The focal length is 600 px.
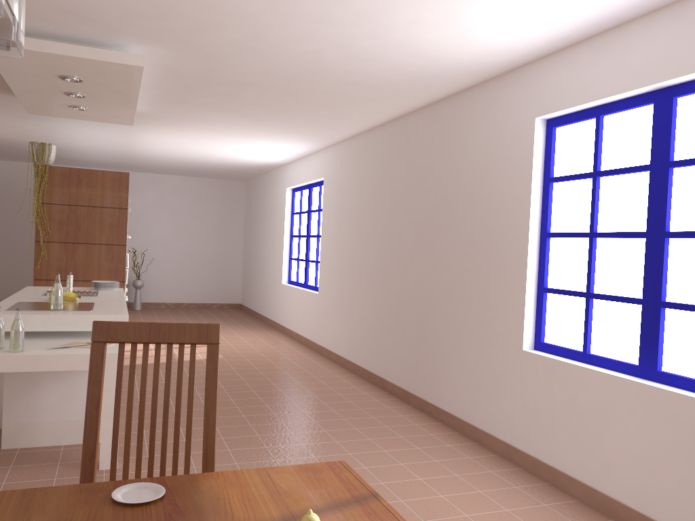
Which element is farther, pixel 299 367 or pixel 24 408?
pixel 299 367

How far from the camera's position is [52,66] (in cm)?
386

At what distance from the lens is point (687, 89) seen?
9.23 ft

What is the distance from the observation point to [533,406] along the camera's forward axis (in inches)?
142

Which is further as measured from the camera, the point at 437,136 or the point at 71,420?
the point at 437,136

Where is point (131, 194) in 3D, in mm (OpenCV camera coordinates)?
(-3961, -1213, 11029)

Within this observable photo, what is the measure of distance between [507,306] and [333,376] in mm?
2564

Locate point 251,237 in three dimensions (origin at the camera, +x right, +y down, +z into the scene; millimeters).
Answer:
(-1779, -434, 11148)

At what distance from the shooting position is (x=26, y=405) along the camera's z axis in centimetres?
359

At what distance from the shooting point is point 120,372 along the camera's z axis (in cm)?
160

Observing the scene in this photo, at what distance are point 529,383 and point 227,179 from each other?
29.3ft

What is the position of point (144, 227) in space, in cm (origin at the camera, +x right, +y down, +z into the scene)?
(-375, -61, 1114)

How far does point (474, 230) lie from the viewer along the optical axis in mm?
4267

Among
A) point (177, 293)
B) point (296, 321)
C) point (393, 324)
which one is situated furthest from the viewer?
point (177, 293)

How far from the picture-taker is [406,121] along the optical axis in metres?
5.35

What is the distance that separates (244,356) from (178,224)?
5.24 meters

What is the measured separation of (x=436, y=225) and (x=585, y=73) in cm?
176

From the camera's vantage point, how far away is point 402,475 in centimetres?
344

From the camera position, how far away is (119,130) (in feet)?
22.4

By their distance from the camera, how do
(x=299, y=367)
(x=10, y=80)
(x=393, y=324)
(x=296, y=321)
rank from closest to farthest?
(x=10, y=80)
(x=393, y=324)
(x=299, y=367)
(x=296, y=321)

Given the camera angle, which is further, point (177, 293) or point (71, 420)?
point (177, 293)

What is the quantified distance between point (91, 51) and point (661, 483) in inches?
153

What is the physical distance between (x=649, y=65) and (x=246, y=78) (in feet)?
8.85
